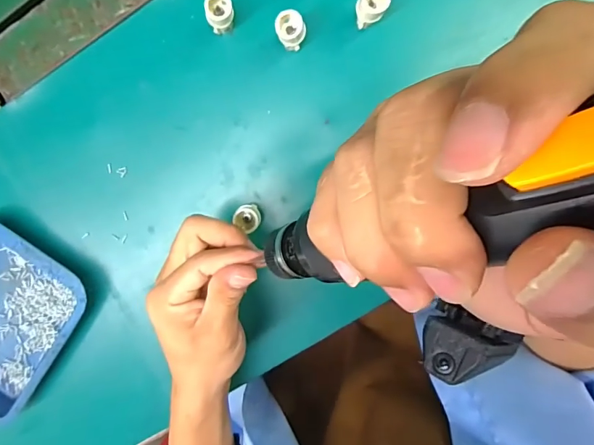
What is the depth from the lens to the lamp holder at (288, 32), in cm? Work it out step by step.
Opposite edges: (290, 9), (290, 51)
Physical size across the view ≈ 3.1 cm
Size in pixels = 51 − 9 = 42 px
Focal length ≈ 420 px
Distance from the camera = focal length × physical size ÷ size in pixels = 420 × 3.1 ÷ 42 = 31.0 cm
